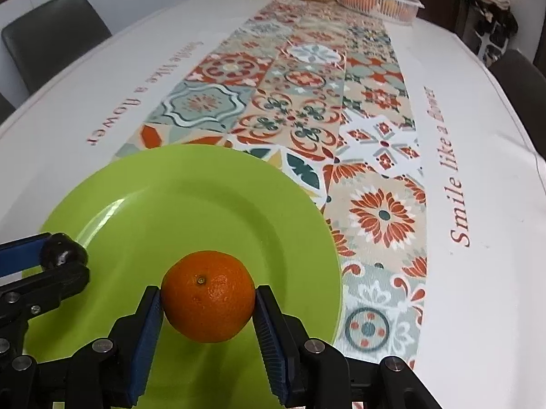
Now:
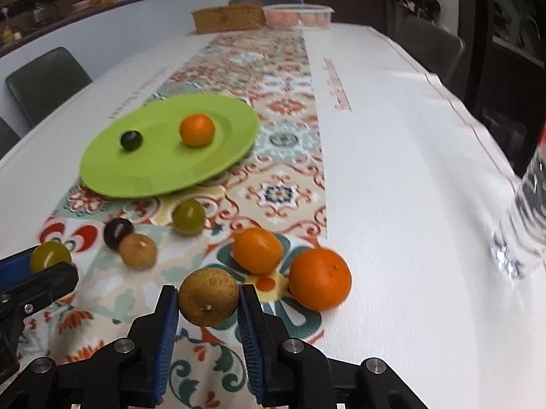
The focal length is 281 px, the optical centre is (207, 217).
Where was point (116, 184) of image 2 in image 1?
hidden
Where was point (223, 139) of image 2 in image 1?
hidden
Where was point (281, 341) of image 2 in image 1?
on the gripper
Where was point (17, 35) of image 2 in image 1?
out of view
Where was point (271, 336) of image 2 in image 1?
on the gripper
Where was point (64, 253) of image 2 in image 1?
moved
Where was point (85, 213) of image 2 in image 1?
hidden
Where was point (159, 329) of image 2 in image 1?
on the gripper
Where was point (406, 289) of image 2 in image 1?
out of view
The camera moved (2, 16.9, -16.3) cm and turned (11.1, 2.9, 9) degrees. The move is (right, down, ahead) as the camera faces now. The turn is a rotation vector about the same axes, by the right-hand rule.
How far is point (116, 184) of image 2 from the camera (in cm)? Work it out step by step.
Same point in image 1: hidden, so can't triangulate
Estimated depth ≈ 27.6 cm
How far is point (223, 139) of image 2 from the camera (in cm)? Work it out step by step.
Same point in image 1: hidden, so can't triangulate
Estimated depth ≈ 30.7 cm
